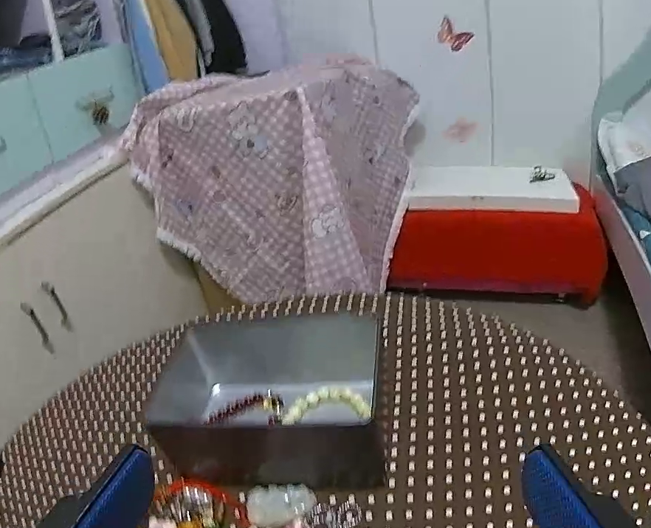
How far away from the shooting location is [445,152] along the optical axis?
5.254 feet

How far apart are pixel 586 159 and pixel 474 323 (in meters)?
1.414

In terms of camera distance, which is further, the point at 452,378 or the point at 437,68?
the point at 437,68

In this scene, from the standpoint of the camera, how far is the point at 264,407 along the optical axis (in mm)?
323

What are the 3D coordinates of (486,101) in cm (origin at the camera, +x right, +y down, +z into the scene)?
(55.0, -58.1, 145.9)

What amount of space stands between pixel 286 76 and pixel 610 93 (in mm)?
1067

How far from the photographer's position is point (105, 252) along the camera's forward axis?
3.198 ft

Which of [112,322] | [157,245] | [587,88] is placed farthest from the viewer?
[587,88]

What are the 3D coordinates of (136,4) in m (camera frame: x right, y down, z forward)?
(-0.522, -0.743, 1.054)

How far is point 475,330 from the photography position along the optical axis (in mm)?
357

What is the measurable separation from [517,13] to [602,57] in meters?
0.326

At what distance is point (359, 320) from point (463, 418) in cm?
9.9

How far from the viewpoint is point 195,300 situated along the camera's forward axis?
1.313m

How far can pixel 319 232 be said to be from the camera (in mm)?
979

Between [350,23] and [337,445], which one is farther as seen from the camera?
[350,23]

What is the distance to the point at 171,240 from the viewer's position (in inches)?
45.06

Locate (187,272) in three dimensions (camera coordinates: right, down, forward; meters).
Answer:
(-0.396, 0.018, 1.272)

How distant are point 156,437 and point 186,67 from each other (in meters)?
1.225

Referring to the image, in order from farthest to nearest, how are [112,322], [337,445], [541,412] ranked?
[112,322]
[541,412]
[337,445]

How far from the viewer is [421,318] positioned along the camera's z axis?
38.6cm

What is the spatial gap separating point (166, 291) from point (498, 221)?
980mm

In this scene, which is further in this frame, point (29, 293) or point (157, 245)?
point (157, 245)

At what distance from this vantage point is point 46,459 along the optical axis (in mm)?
309
